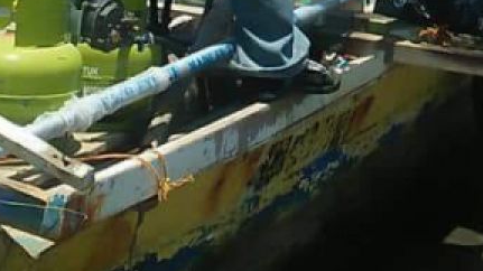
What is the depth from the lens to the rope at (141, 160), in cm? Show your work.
Edges: (89, 159), (192, 180)
Physical size parallel to the image plane: about 25.8 cm
Apparent size = sqrt((192 - 89)^2 + (180 - 159)^2) = 105 px
Focal length: about 1890 px
Depth = focal length * physical size / apparent size = 1890 * 25.8 / 105 = 464.4 cm
